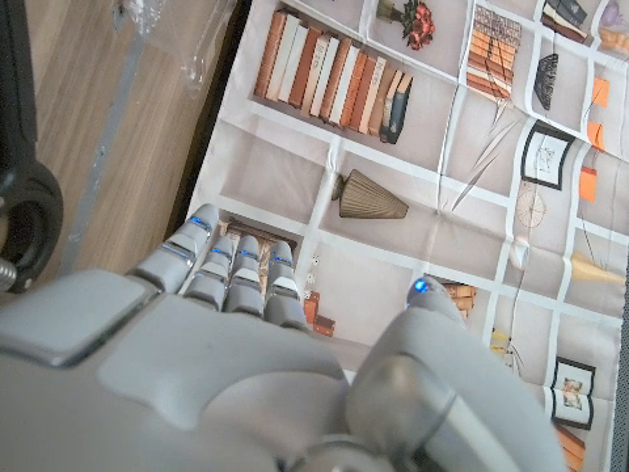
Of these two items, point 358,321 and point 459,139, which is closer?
point 358,321

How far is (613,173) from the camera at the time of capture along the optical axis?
62.1cm

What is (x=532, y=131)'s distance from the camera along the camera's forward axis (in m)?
0.58

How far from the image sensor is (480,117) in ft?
1.81

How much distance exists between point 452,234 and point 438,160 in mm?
122

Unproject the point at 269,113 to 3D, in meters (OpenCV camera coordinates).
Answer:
(-0.071, -0.176, 0.453)

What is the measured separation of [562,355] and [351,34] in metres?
0.65

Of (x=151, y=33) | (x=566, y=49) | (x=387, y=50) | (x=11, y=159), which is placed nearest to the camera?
(x=11, y=159)

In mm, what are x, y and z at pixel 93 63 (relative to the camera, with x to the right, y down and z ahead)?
(-139, -100, 179)

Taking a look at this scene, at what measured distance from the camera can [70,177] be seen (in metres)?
0.18

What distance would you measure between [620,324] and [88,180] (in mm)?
879

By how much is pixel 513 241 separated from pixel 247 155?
0.49 m

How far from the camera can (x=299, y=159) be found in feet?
1.51

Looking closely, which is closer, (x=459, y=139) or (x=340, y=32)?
(x=340, y=32)

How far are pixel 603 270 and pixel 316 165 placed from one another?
0.60 m

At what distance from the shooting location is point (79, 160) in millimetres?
188

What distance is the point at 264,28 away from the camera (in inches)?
17.95

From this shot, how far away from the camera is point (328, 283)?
0.47 m

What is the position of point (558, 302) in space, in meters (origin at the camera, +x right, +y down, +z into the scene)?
(0.458, 0.116, 0.565)

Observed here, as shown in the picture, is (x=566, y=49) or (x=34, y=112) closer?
(x=34, y=112)

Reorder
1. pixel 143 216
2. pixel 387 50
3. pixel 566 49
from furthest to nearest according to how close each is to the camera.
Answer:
pixel 566 49, pixel 387 50, pixel 143 216

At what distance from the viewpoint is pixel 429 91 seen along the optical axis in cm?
52.9

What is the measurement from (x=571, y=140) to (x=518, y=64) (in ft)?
0.57
